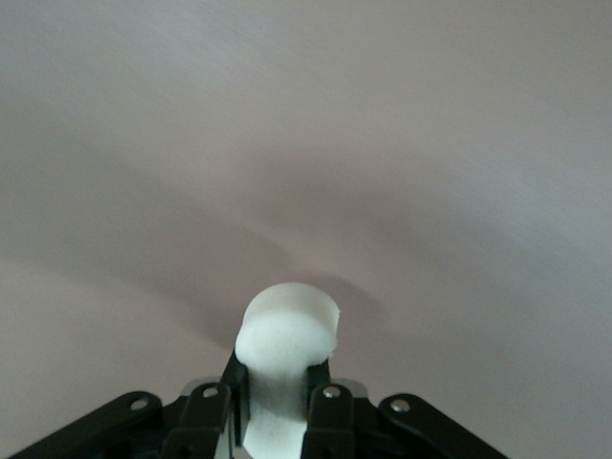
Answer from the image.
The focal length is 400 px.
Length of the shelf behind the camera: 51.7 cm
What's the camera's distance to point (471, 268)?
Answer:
~0.196 metres
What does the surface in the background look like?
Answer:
A plain, pale greyish surface
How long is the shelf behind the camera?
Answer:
51.7 cm
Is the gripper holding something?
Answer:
Yes, the gripper is holding something between its jaws.
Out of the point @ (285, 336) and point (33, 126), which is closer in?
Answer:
the point @ (285, 336)
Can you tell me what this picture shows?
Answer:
A black gripper holds a soft-looking white object with a rounded top in front of a plain, pale greyish surface with faint shadows.
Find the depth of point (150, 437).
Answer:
~0.107 metres
